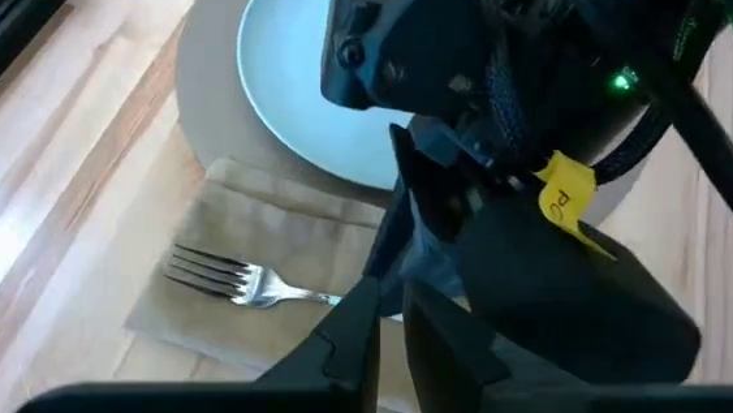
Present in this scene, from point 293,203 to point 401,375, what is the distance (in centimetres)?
12.3

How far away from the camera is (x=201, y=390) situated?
3.4 cm

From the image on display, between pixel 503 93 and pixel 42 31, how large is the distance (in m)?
0.398

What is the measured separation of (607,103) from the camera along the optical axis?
13.0 centimetres

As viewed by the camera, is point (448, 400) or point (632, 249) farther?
point (632, 249)

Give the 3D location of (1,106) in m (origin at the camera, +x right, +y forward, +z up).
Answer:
(-0.279, 0.315, 0.077)

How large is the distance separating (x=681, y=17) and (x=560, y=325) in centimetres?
8.4

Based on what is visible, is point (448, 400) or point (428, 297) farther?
point (428, 297)

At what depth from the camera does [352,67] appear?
0.402 feet

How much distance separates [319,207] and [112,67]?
0.708 ft

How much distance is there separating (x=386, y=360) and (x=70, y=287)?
20.4 centimetres

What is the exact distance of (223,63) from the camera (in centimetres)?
33.7

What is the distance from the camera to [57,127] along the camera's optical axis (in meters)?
0.308

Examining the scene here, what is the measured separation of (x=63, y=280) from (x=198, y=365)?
0.353 feet

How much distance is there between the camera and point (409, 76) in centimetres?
12.2

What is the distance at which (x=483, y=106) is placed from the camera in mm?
131

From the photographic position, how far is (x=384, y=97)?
0.404 ft

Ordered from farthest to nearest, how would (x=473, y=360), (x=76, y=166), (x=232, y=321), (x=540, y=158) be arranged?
1. (x=76, y=166)
2. (x=232, y=321)
3. (x=540, y=158)
4. (x=473, y=360)

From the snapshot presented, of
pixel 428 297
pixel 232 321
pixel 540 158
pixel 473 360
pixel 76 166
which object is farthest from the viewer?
pixel 76 166

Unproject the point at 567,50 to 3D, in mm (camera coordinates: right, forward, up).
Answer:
(57, 122, 44)

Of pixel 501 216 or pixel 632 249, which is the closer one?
pixel 501 216

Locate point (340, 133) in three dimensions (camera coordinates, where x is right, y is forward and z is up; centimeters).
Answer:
(-1.9, 30.5, 5.2)

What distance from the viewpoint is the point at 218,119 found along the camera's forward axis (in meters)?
0.314
